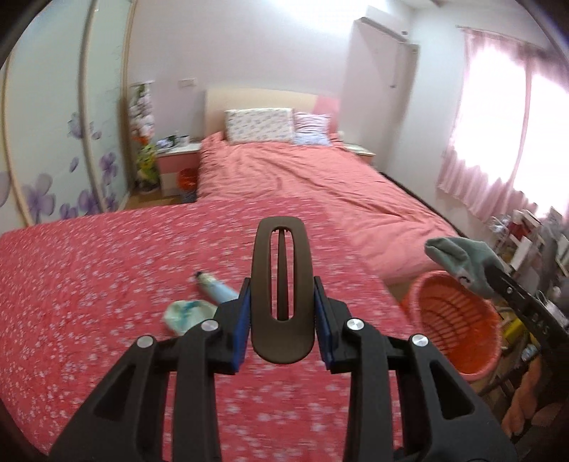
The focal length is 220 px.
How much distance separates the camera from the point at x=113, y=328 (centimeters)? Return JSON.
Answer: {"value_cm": 21.7}
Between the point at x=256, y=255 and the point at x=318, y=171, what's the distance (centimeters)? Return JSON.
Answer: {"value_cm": 146.7}
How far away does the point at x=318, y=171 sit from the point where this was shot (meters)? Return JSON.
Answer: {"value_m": 1.491}
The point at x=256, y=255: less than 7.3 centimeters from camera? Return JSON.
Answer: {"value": false}
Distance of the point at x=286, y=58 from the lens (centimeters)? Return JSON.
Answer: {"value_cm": 168.8}
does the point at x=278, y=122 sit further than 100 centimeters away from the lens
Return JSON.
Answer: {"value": true}
